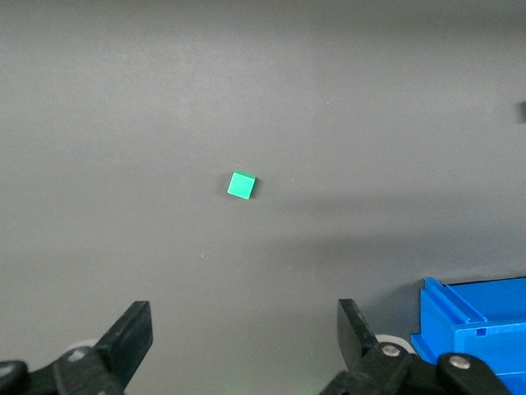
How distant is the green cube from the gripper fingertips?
38.8 centimetres
